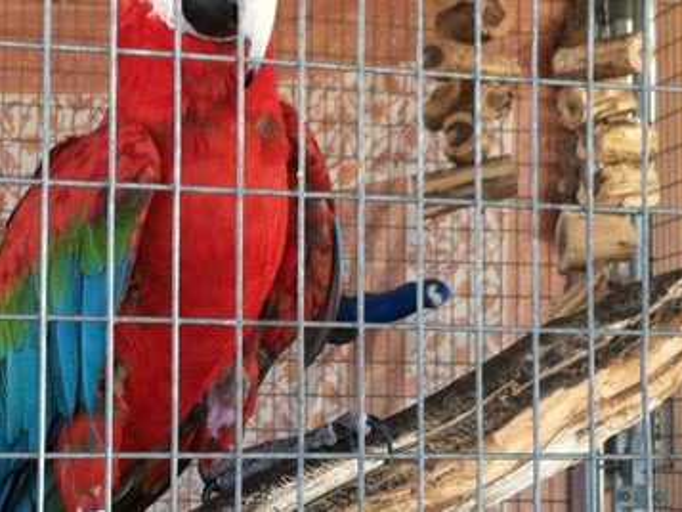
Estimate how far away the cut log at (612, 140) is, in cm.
213.1
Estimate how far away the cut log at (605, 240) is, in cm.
209.0
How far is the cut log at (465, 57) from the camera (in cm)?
226.0
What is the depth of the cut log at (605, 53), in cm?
208.4
